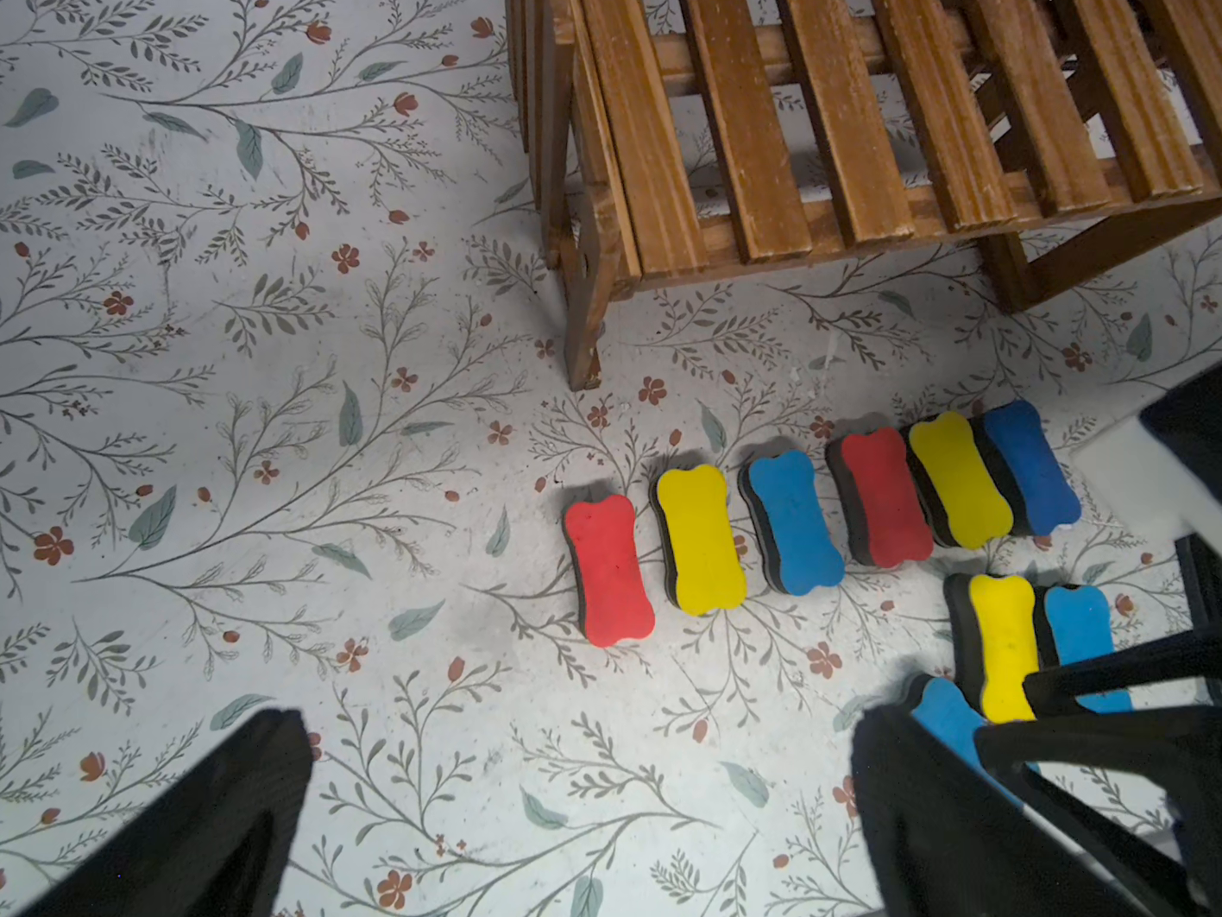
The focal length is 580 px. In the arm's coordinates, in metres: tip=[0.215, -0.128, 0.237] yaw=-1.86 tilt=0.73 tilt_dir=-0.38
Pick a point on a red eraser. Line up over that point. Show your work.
Red eraser: at (614, 604)
Where the gripper would land: (537, 621)
Error right in the image ≈ 0.038 m
Error up in the image ≈ 0.008 m
Image right, in the arm's axes = (cos(yaw), sin(yaw)) = (cos(-1.86), sin(-1.86)) = (-0.285, -0.958)
Image up, in the arm's axes = (-sin(yaw), cos(yaw)) = (0.958, -0.285)
Move = error right × image right + error up × image up = 0.038 × (-0.285, -0.958) + 0.008 × (0.958, -0.285) = (-0.003, -0.039) m
Target = tip + move = (0.215, -0.128) + (-0.003, -0.039) = (0.212, -0.167) m
Distance to move = √((-0.003)² + (-0.039)²) = 0.039 m
Lined up before moving (within 0.02 m)? 0.039 ≥ 0.02, so no
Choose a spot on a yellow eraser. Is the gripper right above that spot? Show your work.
Yellow eraser: at (712, 586)
Where the gripper would land: (537, 621)
Error right in the image ≈ 0.091 m
Error up in the image ≈ 0.017 m
Image right, in the arm's axes = (cos(yaw), sin(yaw)) = (cos(-1.86), sin(-1.86)) = (-0.285, -0.958)
Image up, in the arm's axes = (-sin(yaw), cos(yaw)) = (0.958, -0.285)
Move = error right × image right + error up × image up = 0.091 × (-0.285, -0.958) + 0.017 × (0.958, -0.285) = (-0.010, -0.092) m
Target = tip + move = (0.215, -0.128) + (-0.010, -0.092) = (0.205, -0.220) m
Distance to move = √((-0.010)² + (-0.092)²) = 0.093 m
Lined up (within 0.02 m)? 0.093 ≥ 0.02, so no
